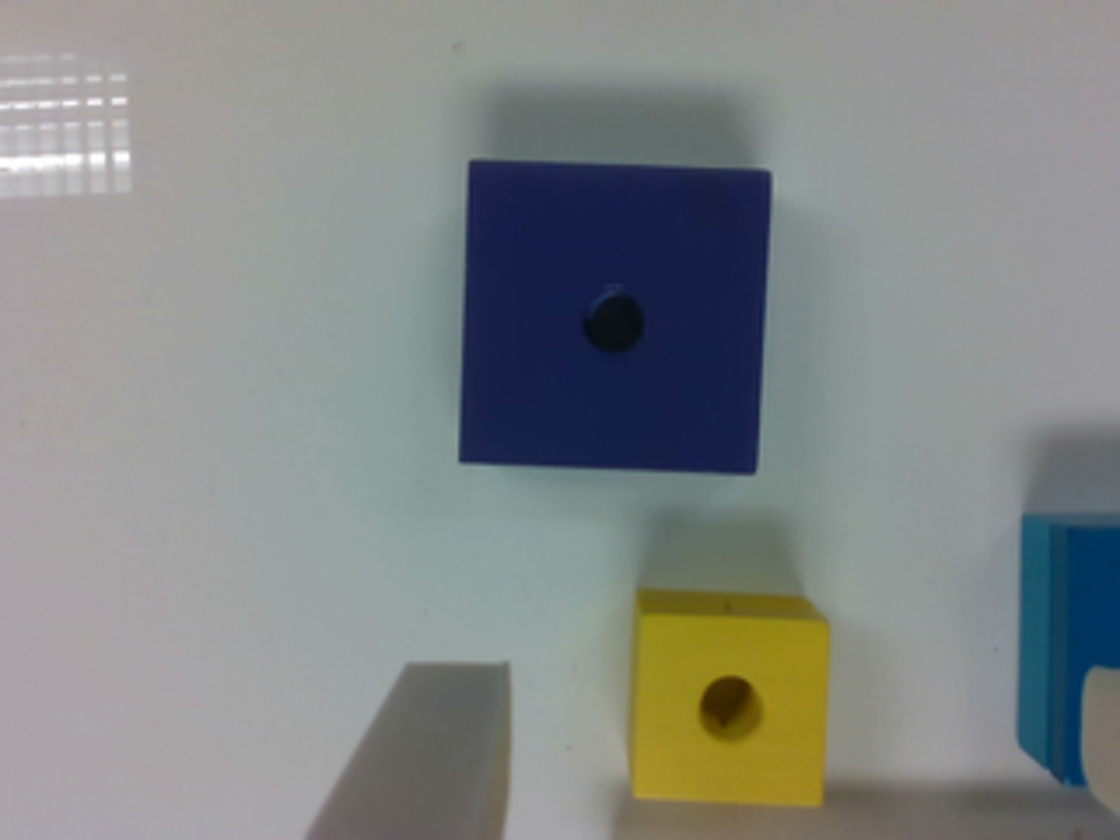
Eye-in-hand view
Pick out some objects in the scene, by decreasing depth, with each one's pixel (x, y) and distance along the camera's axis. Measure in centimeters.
yellow cube: [729, 691]; 30.5 cm
dark blue cube: [614, 313]; 29.0 cm
dark blue cube: [1069, 561]; 28.6 cm

